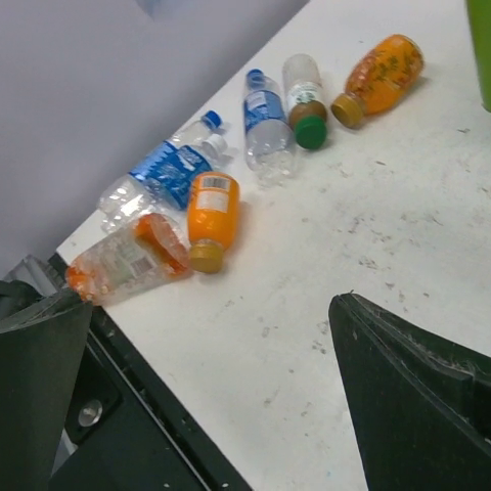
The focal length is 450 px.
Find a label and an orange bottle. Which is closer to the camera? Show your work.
Label: at (263, 106), depth ≈ 60.1 cm
Orange bottle: at (212, 210), depth ≈ 51.7 cm
Comparison: 51.7 < 60.1
Closer to the camera: orange bottle
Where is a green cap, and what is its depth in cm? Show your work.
Pixel: (311, 130)
Opposite edges: (310, 116), (310, 148)
Size in the image = 148 - 116 = 32 px
Physical size ≈ 4.0 cm
Depth = focal length × physical size / size in the image = 450 × 4.0 / 32 = 56.2 cm
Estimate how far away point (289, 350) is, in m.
0.423
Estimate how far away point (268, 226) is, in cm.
53.8
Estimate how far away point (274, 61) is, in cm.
77.7
